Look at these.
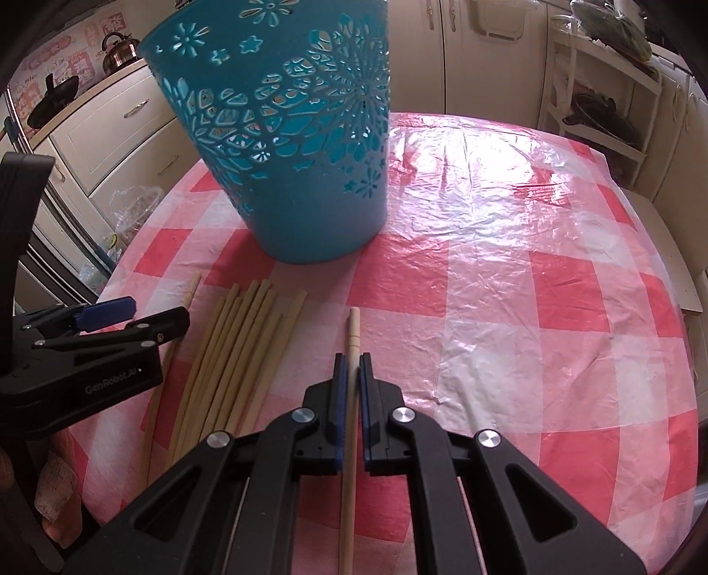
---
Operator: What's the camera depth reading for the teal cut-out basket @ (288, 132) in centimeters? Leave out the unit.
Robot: 9.2
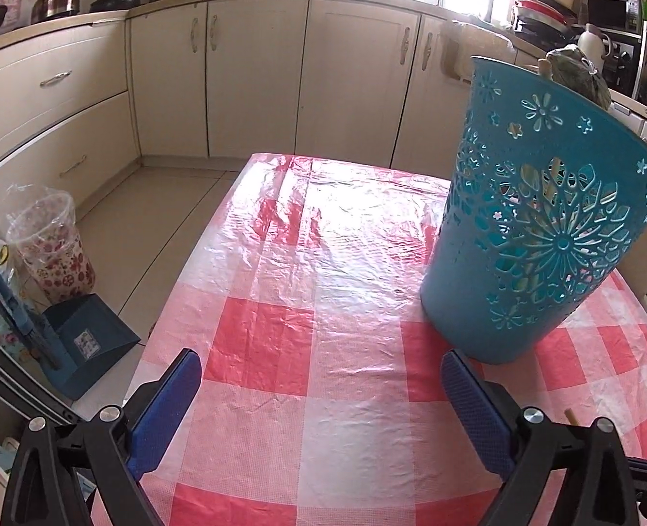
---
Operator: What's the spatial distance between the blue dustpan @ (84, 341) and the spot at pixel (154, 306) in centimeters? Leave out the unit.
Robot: 21.6
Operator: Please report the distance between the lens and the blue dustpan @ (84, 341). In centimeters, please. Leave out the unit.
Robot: 53.1
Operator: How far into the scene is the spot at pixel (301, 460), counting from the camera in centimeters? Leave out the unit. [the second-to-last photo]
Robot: 6.5
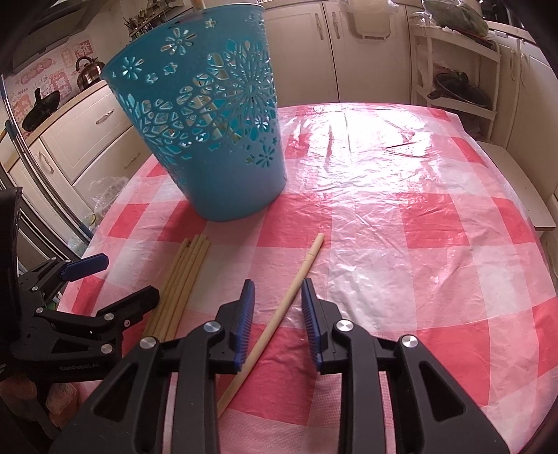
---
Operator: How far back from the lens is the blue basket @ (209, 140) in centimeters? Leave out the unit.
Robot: 12.0
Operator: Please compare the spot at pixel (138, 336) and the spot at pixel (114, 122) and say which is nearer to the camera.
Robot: spot at pixel (138, 336)
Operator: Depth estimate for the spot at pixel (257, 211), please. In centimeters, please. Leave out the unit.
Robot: 18.3
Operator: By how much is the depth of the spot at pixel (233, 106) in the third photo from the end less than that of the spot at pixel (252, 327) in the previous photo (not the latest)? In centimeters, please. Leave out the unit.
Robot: 8.7
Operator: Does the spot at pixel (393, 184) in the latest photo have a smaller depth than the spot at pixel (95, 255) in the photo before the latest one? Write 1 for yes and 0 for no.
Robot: 1
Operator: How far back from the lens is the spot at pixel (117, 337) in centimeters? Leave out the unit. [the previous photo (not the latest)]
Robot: 56.3
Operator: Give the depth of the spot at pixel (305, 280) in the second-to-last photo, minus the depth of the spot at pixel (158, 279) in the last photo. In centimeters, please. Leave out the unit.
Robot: 3.7
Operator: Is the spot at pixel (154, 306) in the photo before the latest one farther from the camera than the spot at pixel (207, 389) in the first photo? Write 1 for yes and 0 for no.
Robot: 1
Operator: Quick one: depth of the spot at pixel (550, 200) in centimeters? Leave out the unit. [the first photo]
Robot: 17.4
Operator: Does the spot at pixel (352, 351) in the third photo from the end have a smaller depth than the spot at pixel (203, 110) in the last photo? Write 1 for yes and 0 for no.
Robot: 0
